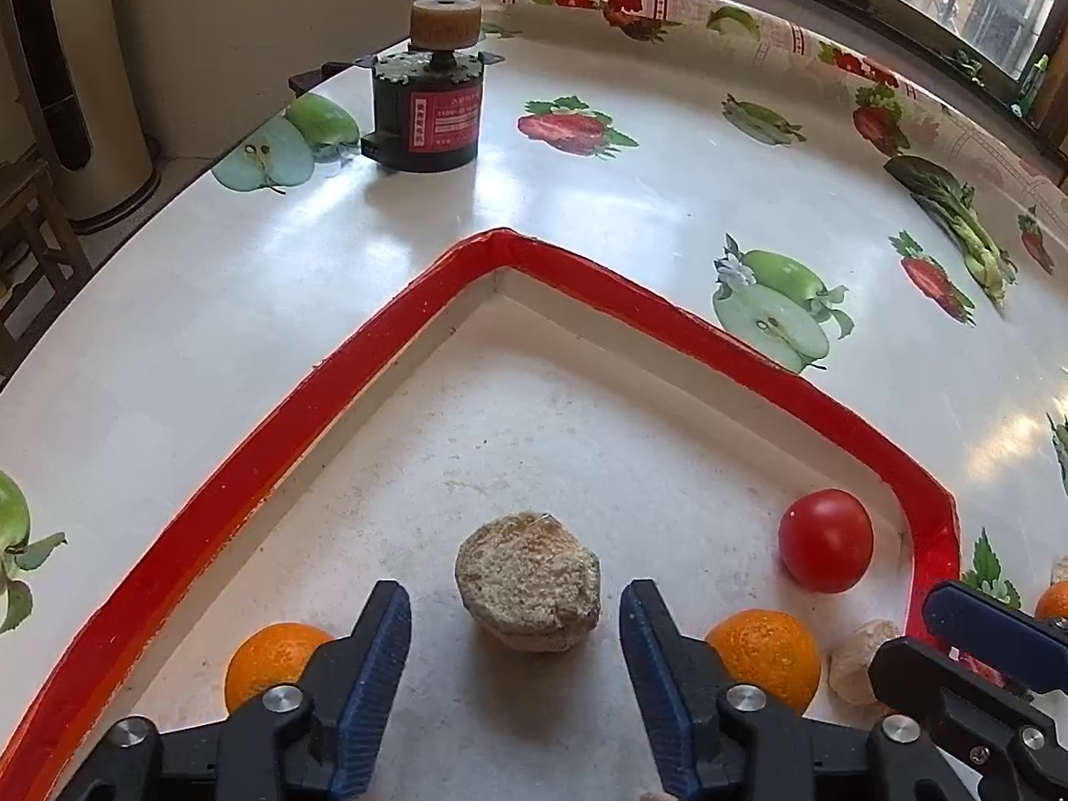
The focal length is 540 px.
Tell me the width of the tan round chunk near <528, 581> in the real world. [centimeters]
3.6
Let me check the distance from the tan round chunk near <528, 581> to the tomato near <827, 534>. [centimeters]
9.1
